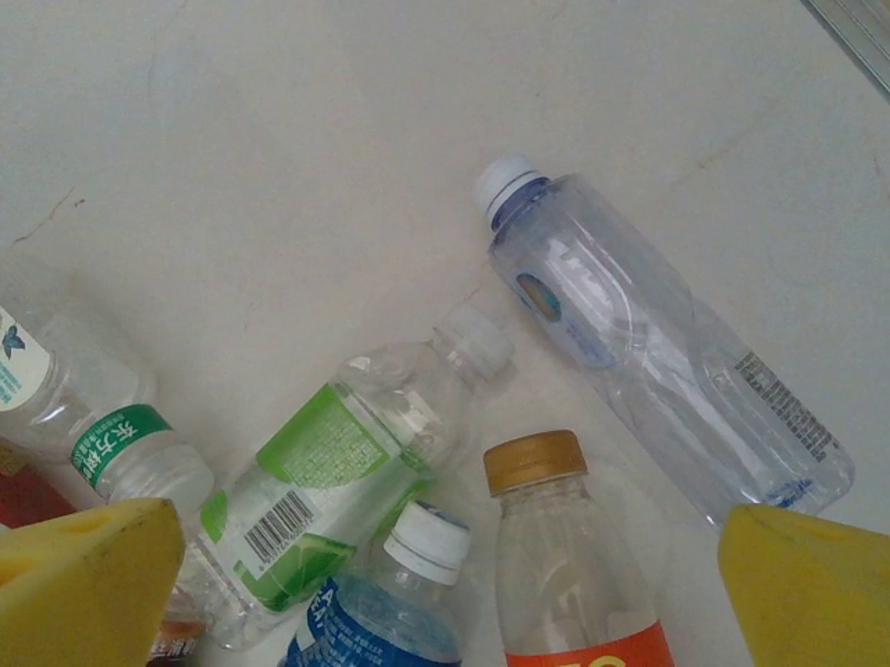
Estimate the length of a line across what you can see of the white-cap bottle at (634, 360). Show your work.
Actual span ≈ 5.2 cm
Edge pixels: (599, 394), (699, 300)
Apparent span = √((699 − 599)² + (394 − 300)²) = 137 px
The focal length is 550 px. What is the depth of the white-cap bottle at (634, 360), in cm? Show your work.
Depth = focal length × actual span / apparent span = 550 × 5.2 / 137 = 20.9 cm
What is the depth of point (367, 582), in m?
0.203
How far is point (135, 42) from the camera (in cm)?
34.6
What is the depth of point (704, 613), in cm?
22.2
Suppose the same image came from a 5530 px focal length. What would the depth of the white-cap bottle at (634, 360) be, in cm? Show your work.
Depth = focal length × actual span / apparent span = 5530 × 5.2 / 137 = 209.9 cm
